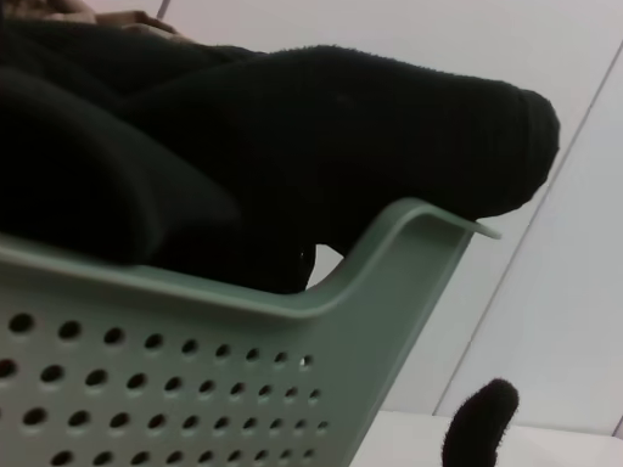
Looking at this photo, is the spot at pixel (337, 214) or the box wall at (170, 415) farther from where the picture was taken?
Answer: The spot at pixel (337, 214)
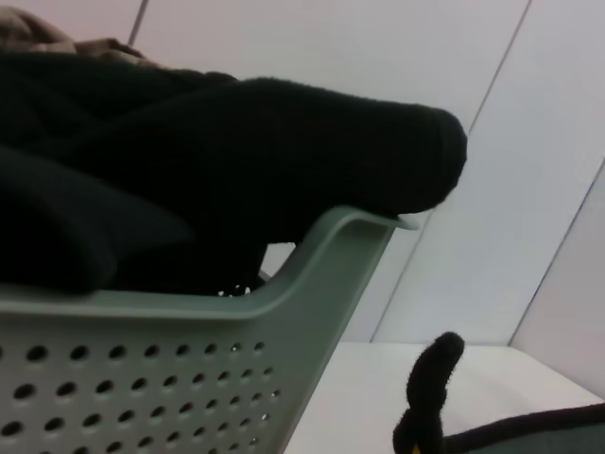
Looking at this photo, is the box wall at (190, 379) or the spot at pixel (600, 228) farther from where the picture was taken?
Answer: The spot at pixel (600, 228)
